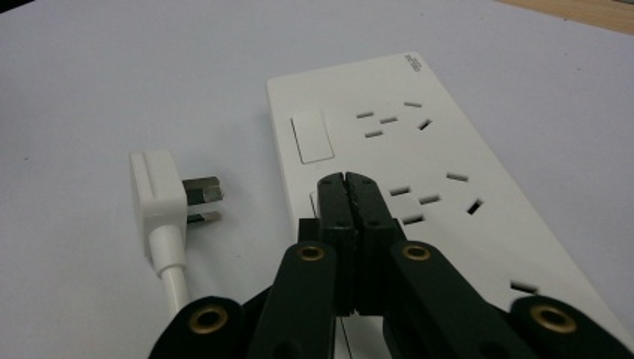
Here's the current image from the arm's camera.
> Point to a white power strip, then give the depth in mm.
(417, 172), 126 millimetres
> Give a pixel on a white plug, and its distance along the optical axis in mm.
(160, 196), 117 millimetres
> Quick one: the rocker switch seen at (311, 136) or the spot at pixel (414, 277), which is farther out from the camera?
the rocker switch seen at (311, 136)
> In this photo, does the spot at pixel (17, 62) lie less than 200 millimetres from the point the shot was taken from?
nope
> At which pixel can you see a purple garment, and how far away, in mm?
The camera can't see the purple garment from here.
